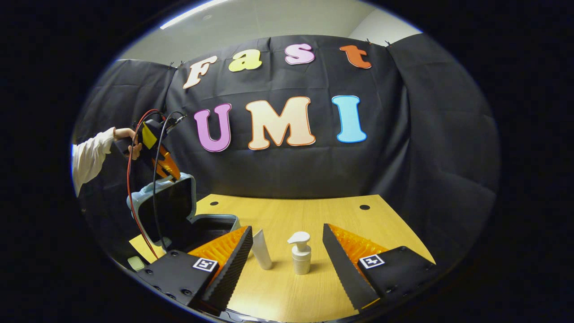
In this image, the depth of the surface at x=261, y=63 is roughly 67.7 centimeters.
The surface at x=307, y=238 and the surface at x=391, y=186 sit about 76.5 centimeters from each other.
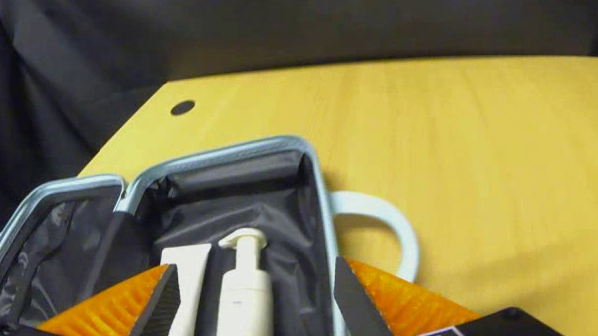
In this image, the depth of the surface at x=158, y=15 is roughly 55.6 centimeters.
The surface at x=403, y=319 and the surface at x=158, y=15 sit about 71.0 centimeters from each other.
